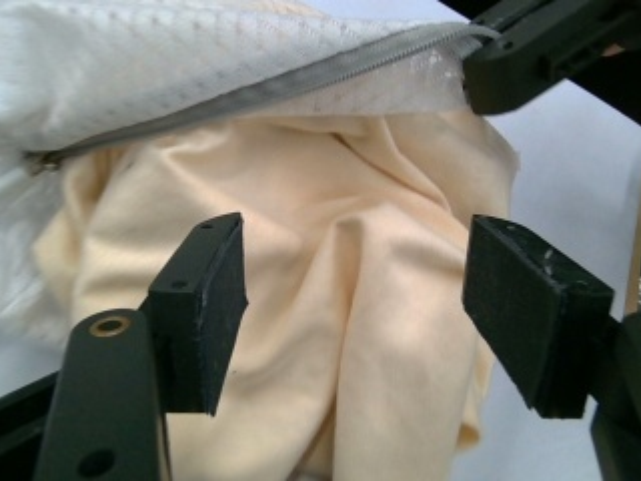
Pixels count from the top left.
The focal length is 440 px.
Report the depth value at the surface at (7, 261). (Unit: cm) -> 16.5cm
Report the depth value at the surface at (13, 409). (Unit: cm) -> 5.9cm
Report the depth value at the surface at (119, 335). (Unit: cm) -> 6.1cm
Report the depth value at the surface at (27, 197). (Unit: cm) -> 17.4cm
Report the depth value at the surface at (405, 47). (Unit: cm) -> 13.4cm
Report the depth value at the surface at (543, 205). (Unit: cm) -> 29.1cm
